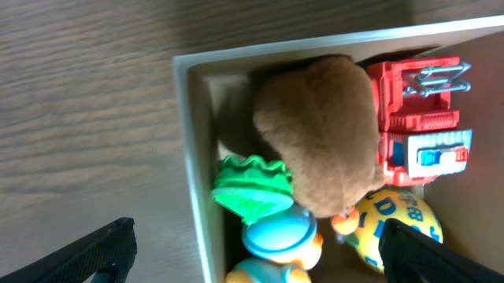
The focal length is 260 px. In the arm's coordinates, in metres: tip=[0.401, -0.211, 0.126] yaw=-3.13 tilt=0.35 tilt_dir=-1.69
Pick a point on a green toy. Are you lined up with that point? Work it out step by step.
Green toy: pixel (253, 191)
Where the gripper would land: (248, 193)
Error right in the picture ≈ 0.003 m
Error up in the picture ≈ 0.001 m
Picture right, in the arm's axes = (cos(yaw), sin(yaw)) = (cos(-3.13), sin(-3.13)) = (-1.000, -0.012)
Picture up, in the arm's axes = (-sin(yaw), cos(yaw)) = (0.012, -1.000)
Move = error right × picture right + error up × picture up = 0.003 × (-1.000, -0.012) + 0.001 × (0.012, -1.000) = (-0.003, -0.001) m
Target = tip + move = (0.401, -0.211) + (-0.003, -0.001) = (0.398, -0.212) m
Length of the move = √((-0.003)² + (-0.001)²) = 0.003 m
Lined up (within 0.02 m)? 0.003 < 0.02, so yes
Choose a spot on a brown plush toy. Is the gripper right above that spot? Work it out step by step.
Brown plush toy: pixel (316, 122)
Where the gripper would land: (248, 193)
Error right in the picture ≈ 0.038 m
Error up in the picture ≈ 0.040 m
Picture right, in the arm's axes = (cos(yaw), sin(yaw)) = (cos(-3.13), sin(-3.13)) = (-1.000, -0.012)
Picture up, in the arm's axes = (-sin(yaw), cos(yaw)) = (0.012, -1.000)
Move = error right × picture right + error up × picture up = 0.038 × (-1.000, -0.012) + 0.040 × (0.012, -1.000) = (-0.038, -0.040) m
Target = tip + move = (0.401, -0.211) + (-0.038, -0.040) = (0.363, -0.251) m
Length of the move = √((-0.038)² + (-0.040)²) = 0.055 m
Lined up (within 0.02 m)? 0.055 ≥ 0.02, so no
